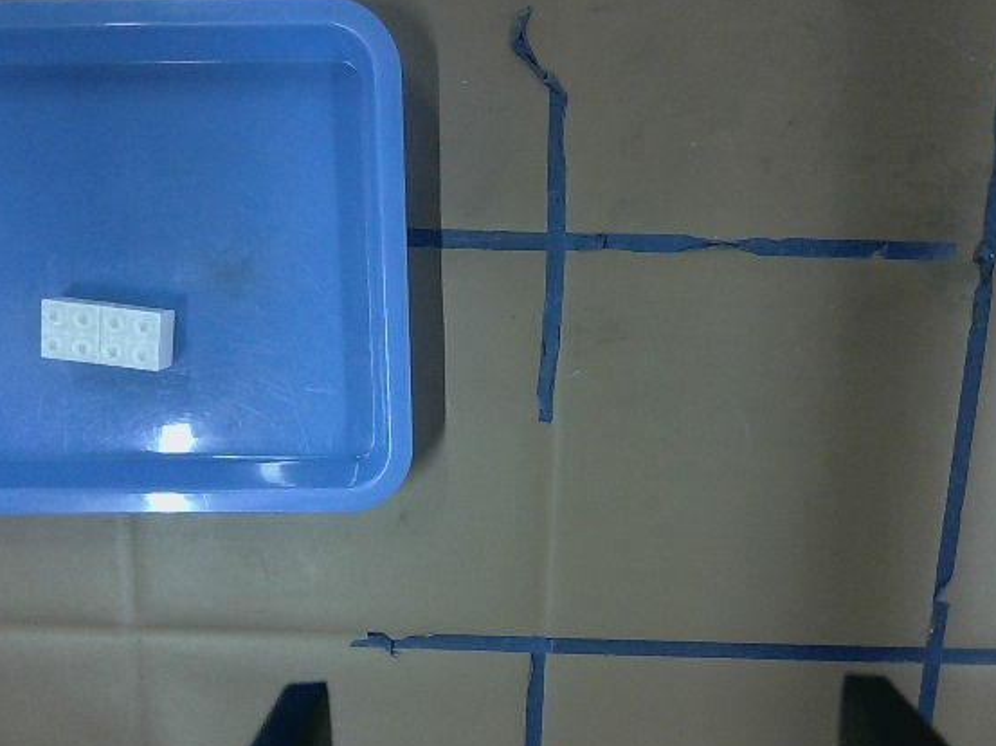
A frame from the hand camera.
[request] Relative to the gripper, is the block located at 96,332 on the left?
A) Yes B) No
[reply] A
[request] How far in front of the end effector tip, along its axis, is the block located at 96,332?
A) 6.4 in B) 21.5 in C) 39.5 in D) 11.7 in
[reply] D
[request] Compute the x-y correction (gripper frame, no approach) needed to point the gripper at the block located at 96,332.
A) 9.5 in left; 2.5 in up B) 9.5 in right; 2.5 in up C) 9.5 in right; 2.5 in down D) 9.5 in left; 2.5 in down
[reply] A
